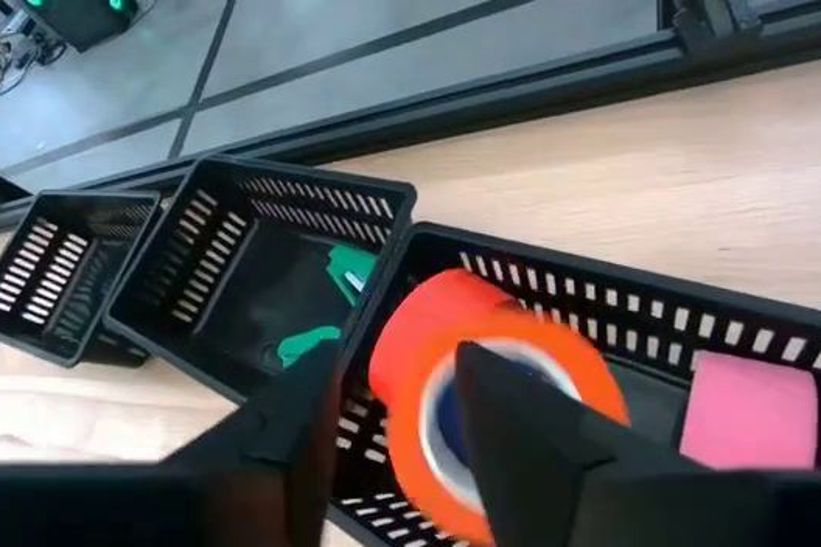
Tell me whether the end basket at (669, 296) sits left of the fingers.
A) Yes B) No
B

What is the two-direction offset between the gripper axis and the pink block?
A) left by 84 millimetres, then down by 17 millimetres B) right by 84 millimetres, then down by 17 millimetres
B

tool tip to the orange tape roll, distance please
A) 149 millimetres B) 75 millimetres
B

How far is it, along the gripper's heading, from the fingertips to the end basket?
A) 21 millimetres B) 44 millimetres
B

